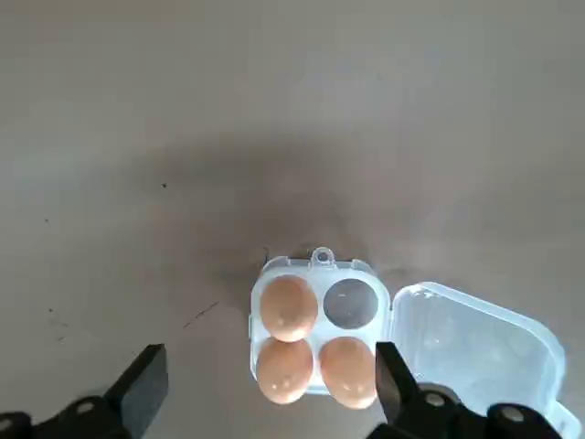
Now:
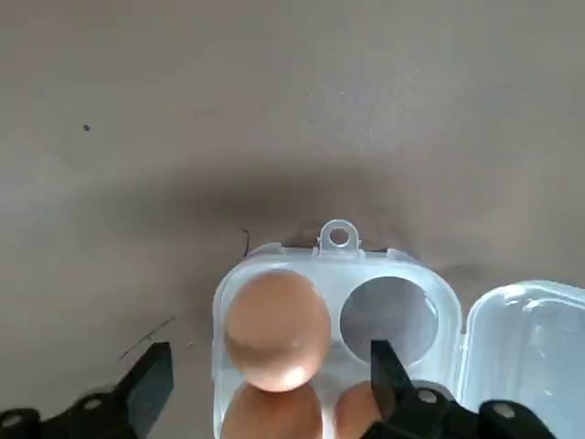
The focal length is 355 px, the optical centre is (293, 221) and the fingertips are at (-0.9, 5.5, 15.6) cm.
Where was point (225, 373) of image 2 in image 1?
[258, 333]
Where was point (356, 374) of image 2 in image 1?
[332, 334]
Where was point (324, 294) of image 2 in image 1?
[314, 288]
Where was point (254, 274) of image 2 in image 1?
[273, 278]
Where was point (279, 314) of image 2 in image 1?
[289, 302]
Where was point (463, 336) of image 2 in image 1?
[391, 311]
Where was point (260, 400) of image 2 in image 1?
[279, 347]
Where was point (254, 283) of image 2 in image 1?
[274, 284]
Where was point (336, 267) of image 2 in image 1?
[321, 274]
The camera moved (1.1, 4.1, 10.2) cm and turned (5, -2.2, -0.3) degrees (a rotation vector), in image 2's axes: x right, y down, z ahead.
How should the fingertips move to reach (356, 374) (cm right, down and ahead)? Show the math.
Same point in image 1: (332, 334)
Lens distortion: small
With the camera's turn undone = (332, 334) rotated by (-5, 2.2, 0.3) degrees = (347, 370)
Parallax in x = 347 - 356 = -9 px, too small to triangulate
Estimated depth ≈ 15.1 cm
Right of the camera = (x - centre x) · depth / focal length = (356 - 293) · 15.1 / 355 = 2.7 cm
Down from the camera = (y - centre y) · depth / focal length = (374 - 221) · 15.1 / 355 = 6.5 cm
From the fingertips = (right, down, depth) - fingertips = (2.7, 6.5, 15.1) - (-0.9, 5.5, 15.6) = (3.6, 1.0, -0.5) cm
Between the fingers? maybe
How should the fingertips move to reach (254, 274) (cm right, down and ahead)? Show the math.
Same point in image 1: (273, 278)
Lens distortion: small
With the camera's turn undone = (273, 278) rotated by (-5, 2.2, 0.3) degrees = (286, 310)
Parallax in y = 310 - 274 = 36 px
Pixels from centre = 310 - 221 = 89 px
Depth = (focal length · move down - pixels from centre · move ahead) / parallax = (355 · 4.1 - 89 · 10.2) / 36 = (1455.5 - 907.8) / 36 = 547.7 / 36 = 15.2 cm
Right of the camera = (x - centre x) · depth / focal length = (254 - 293) · 15.2 / 355 = -1.7 cm
Down from the camera = (y - centre y) · depth / focal length = (274 - 221) · 15.2 / 355 = 2.3 cm
From the fingertips = (right, down, depth) - fingertips = (-1.7, 2.3, 15.2) - (-0.9, 5.5, 15.6) = (-0.8, -3.2, -0.4) cm
Between the fingers? no
